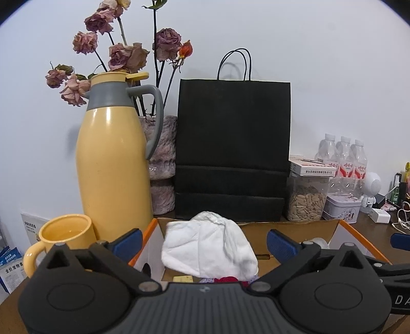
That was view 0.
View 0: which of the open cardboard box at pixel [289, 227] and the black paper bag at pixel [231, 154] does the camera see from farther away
The black paper bag is the farther one.
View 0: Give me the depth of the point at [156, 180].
About 17.5 inches from the camera.
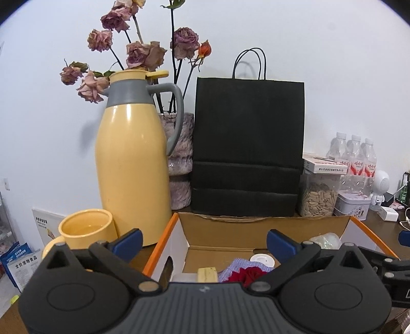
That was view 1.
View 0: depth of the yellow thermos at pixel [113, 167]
Approximately 10.8 inches.
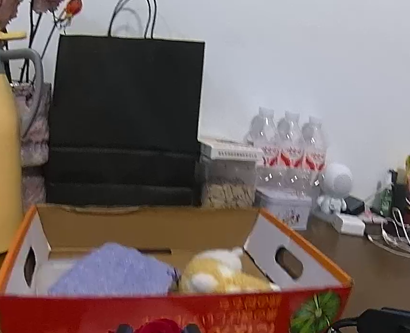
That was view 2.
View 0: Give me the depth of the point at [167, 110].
I'd estimate 19.8 inches.
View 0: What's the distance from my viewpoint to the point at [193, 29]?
It's about 16.6 inches away.
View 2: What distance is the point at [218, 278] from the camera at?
It's 13.0 inches away.
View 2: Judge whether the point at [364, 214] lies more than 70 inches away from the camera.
No.
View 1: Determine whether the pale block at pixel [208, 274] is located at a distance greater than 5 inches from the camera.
Yes.
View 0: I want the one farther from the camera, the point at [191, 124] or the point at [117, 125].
That would be the point at [191, 124].
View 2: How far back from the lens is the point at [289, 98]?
It's 30.8 inches away.
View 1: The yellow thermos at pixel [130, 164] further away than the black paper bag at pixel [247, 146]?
No.
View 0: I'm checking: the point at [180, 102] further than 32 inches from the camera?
No.
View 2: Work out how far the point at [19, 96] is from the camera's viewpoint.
It's 20.7 inches away.
